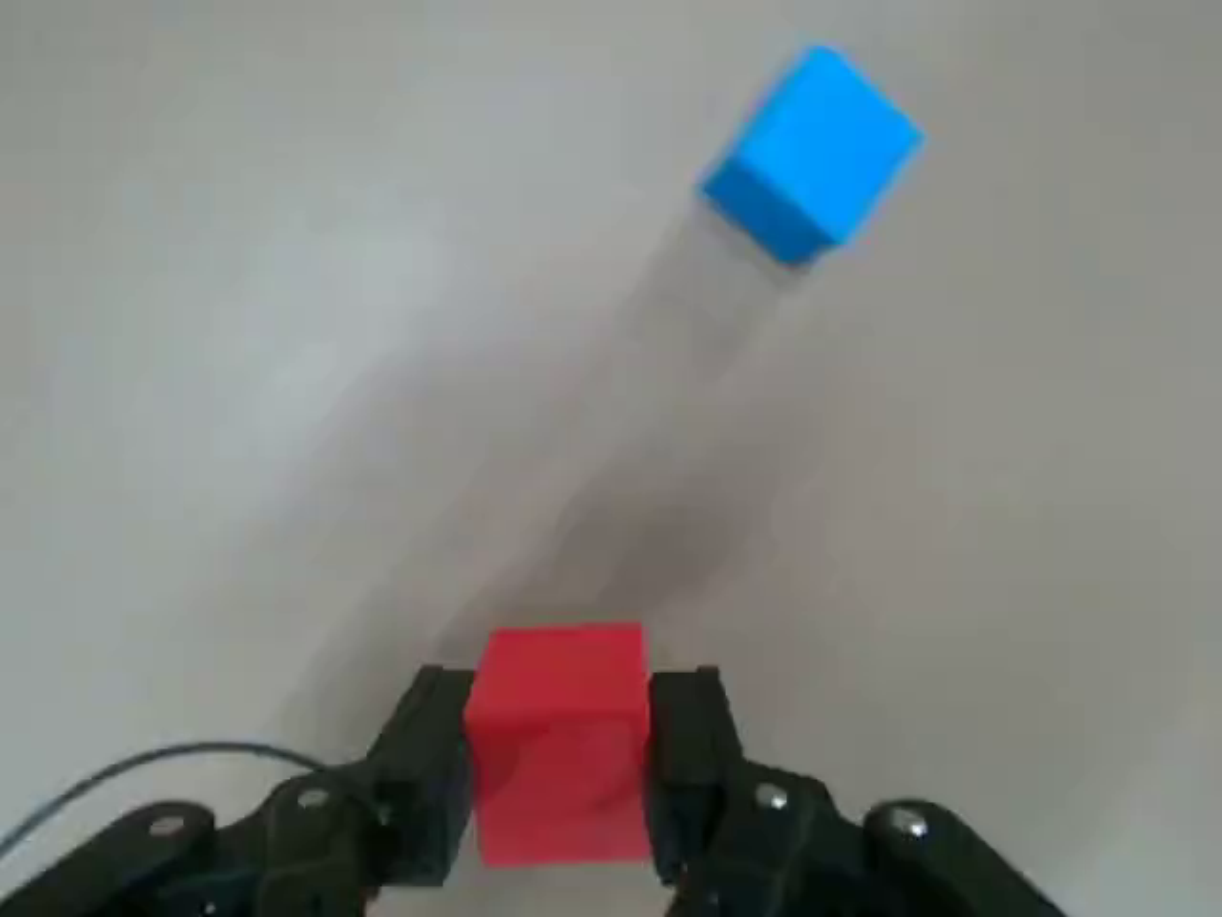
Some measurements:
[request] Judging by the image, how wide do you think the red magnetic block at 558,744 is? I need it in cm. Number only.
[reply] 2.9
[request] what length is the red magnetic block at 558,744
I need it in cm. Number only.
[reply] 4.4
